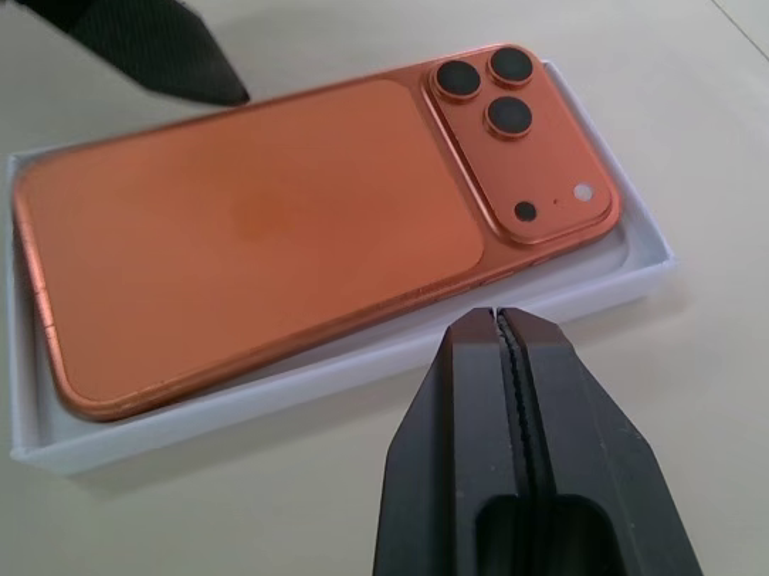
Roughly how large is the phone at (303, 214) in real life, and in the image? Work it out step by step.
Real span: about 16.7 cm
Edges: (37, 303), (578, 123)
Apparent span = sqrt((578 - 37)^2 + (303 - 123)^2) = 570 px
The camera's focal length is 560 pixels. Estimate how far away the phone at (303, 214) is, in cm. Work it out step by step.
Depth = focal length * real span / apparent span = 560 * 16.7 / 570 = 16.4 cm
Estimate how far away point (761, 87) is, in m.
0.251
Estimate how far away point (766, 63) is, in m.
0.261
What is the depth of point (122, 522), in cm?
13.5
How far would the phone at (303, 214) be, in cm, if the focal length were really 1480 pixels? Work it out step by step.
Depth = focal length * real span / apparent span = 1480 * 16.7 / 570 = 43.4 cm
